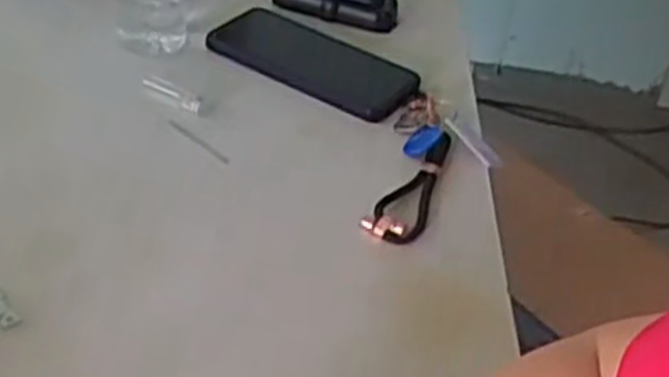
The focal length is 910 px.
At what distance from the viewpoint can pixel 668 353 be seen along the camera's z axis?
371 mm

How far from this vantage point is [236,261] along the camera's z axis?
0.553 m

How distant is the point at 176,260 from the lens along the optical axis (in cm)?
54.3

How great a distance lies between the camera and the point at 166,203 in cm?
58.5

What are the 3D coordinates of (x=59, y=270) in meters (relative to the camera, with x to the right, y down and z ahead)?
(-0.156, 0.046, 0.509)

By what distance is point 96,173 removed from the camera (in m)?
0.580

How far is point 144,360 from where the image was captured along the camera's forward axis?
1.529 feet

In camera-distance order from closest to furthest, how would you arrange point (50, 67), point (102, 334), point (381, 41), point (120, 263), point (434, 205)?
point (102, 334)
point (120, 263)
point (434, 205)
point (50, 67)
point (381, 41)

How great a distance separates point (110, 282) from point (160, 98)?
200 millimetres

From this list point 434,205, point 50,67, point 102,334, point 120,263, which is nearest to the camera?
point 102,334

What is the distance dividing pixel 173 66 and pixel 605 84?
6.384 ft

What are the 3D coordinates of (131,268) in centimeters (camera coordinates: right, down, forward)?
(-11.9, 4.7, 52.8)

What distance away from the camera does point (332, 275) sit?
0.554m

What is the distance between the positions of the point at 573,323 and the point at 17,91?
105.0cm

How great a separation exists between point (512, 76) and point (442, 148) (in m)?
1.864

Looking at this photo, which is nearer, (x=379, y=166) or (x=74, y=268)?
(x=74, y=268)

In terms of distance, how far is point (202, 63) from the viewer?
729 mm

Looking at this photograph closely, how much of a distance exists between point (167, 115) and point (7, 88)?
12.0 cm

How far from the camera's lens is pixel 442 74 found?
75.5 cm

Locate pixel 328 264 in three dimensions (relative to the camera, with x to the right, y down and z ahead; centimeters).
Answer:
(-0.4, 4.7, 55.9)

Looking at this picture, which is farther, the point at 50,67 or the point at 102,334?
the point at 50,67

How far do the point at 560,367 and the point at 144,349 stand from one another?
211 mm

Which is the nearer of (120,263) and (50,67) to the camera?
(120,263)
